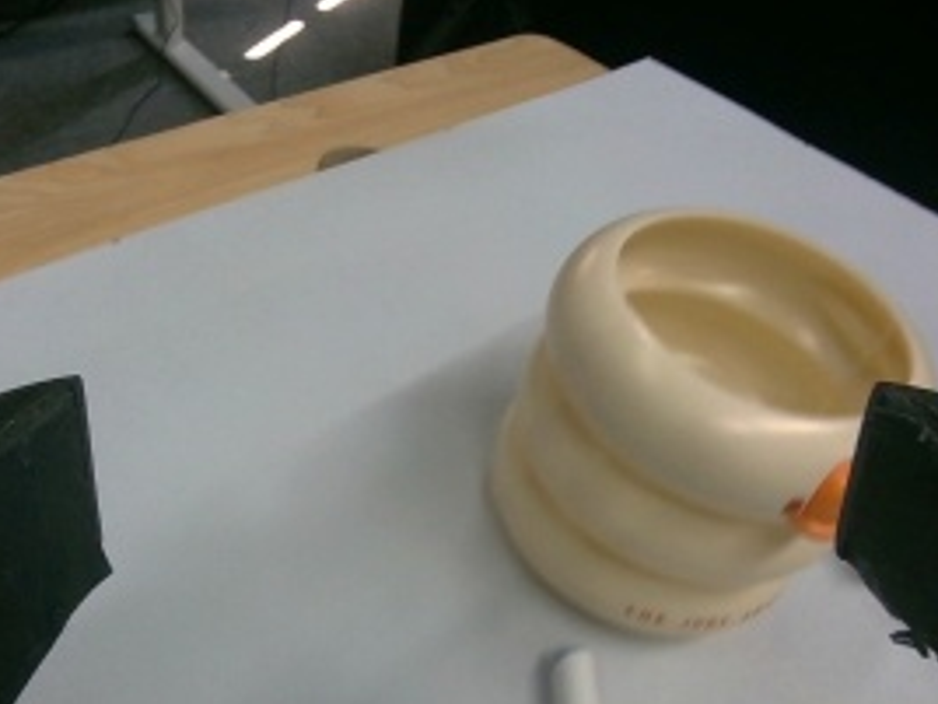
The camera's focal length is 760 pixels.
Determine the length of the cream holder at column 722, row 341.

4.9 inches

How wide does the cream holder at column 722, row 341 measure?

2.9 inches

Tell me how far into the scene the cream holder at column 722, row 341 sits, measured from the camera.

9.8 inches

